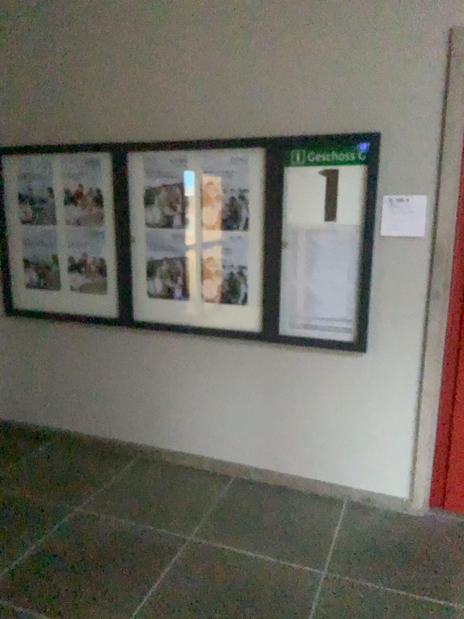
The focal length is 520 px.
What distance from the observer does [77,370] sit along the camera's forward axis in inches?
141

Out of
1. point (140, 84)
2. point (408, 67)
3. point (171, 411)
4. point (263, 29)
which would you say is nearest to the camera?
point (408, 67)

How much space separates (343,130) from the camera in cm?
268

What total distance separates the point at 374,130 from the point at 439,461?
179 cm

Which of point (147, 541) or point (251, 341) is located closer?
point (147, 541)

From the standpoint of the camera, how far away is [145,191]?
3.13 meters

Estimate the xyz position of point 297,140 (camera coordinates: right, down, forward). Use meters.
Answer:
(0.35, -0.85, 2.73)

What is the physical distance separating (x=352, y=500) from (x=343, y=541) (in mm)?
365

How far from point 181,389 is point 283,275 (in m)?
1.01

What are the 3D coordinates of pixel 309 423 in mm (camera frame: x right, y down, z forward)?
(455, 700, 3027)

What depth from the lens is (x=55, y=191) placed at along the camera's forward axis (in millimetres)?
3375

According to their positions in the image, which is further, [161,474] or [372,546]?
[161,474]

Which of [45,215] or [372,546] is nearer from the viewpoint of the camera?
[372,546]

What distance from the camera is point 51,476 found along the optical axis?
10.4 feet

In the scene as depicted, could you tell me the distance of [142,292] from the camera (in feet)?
10.7

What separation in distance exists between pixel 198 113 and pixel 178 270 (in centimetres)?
91

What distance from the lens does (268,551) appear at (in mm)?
2516

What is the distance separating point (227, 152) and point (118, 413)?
6.08ft

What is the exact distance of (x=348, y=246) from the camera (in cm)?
277

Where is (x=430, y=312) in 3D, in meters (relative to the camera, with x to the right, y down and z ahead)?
(1.02, 0.05, 2.67)

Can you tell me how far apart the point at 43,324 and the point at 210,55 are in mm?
2062

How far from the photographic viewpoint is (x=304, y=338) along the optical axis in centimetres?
292

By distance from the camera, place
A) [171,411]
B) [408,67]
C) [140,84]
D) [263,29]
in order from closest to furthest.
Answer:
1. [408,67]
2. [263,29]
3. [140,84]
4. [171,411]
